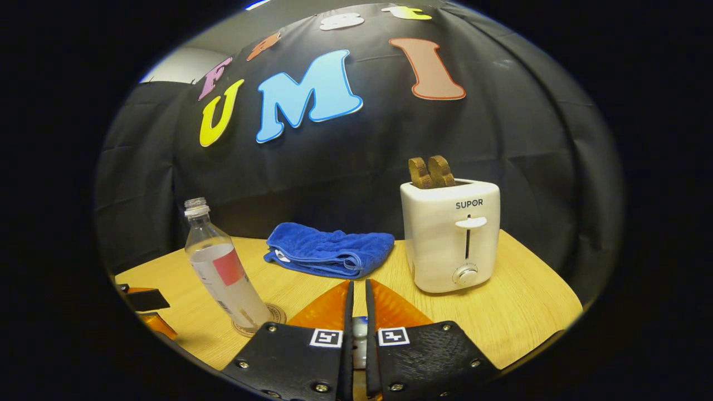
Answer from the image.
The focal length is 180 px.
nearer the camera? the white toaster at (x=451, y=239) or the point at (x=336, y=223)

The white toaster at (x=451, y=239) is nearer the lens.

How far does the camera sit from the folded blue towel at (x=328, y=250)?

Around 14.3in.

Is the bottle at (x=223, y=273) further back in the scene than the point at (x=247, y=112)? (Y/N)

N

